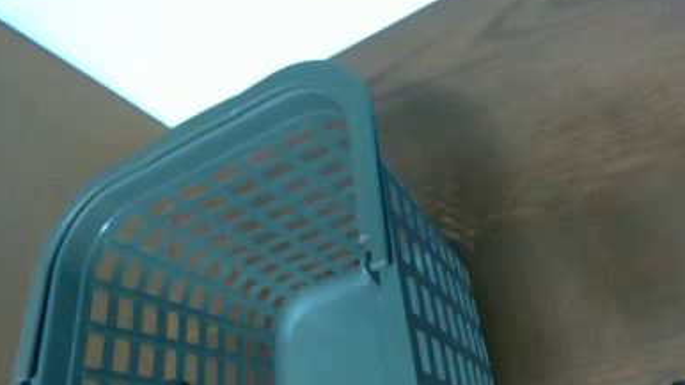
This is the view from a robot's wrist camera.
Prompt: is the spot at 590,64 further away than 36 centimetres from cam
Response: Yes

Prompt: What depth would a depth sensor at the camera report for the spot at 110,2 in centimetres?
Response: 75.7 centimetres

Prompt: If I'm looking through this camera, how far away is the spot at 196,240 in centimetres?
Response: 53.9 centimetres

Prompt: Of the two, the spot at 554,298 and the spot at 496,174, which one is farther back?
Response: The spot at 496,174

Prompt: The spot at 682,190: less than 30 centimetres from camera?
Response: No

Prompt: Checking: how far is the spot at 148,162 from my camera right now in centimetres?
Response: 45.7 centimetres

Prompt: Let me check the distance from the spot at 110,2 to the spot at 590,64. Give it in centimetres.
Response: 57.8 centimetres

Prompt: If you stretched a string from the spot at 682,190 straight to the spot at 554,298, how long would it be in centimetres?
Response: 15.1 centimetres

